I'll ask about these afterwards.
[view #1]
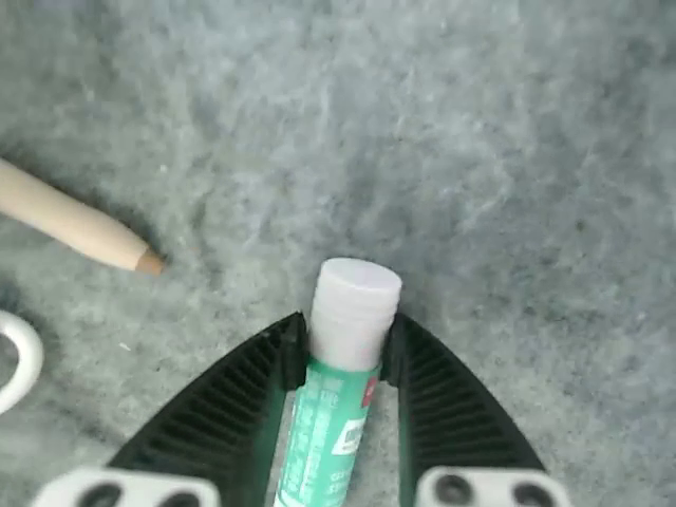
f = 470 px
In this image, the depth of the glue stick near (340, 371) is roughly 0.118 m.
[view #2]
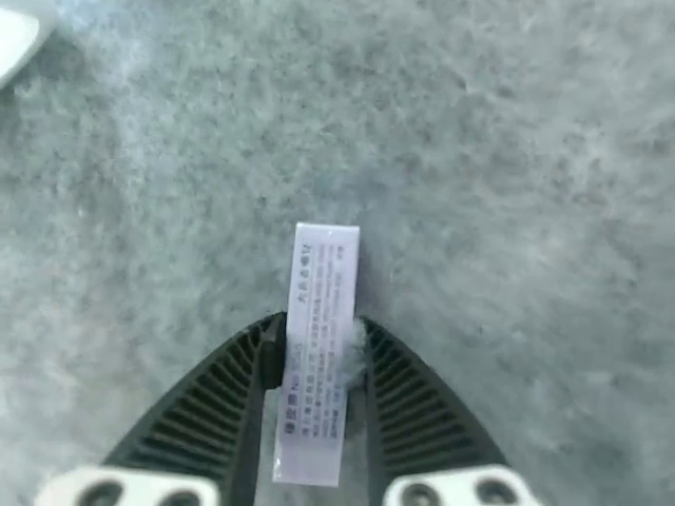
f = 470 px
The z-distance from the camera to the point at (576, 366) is 0.127 m.
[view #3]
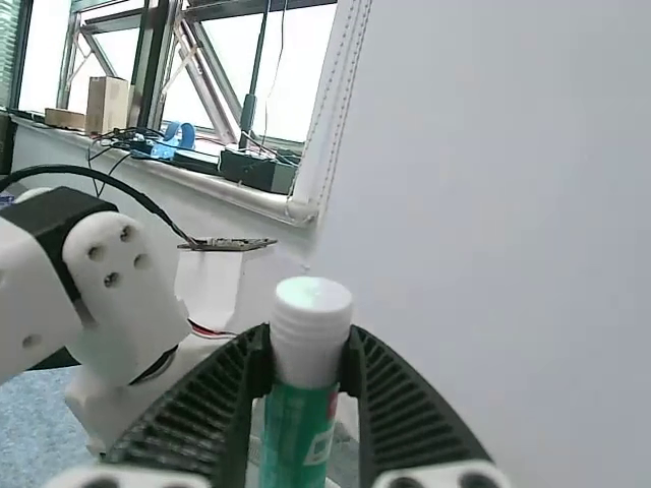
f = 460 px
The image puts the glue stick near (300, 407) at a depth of 0.123 m.
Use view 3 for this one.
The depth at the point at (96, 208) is 0.154 m.
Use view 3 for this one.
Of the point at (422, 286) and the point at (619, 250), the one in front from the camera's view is the point at (619, 250).
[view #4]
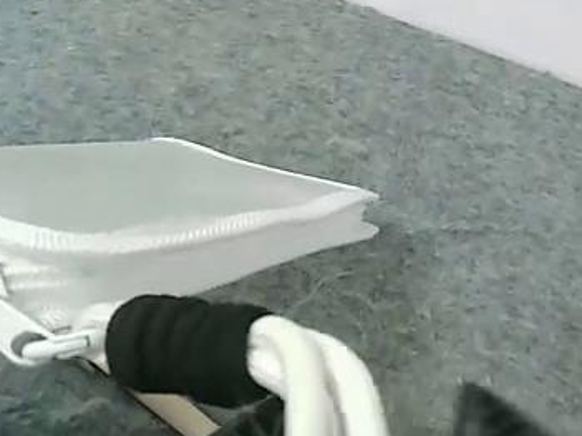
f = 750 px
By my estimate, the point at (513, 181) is 0.408 m from the camera.
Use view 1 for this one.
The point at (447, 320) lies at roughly 0.133 m from the camera.
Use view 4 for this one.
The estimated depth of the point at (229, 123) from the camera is 0.434 m.
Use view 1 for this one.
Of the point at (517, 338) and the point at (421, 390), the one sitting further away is the point at (517, 338).
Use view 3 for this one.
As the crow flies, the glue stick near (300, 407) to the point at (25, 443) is 0.488 m.
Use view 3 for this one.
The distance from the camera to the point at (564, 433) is 0.440 m.
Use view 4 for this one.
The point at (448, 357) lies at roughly 0.327 m from the camera.
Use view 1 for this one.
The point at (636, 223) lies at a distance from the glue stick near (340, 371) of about 0.087 m.
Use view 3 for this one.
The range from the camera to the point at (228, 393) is 0.096 m.
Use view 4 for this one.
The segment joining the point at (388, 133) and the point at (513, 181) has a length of 0.077 m.
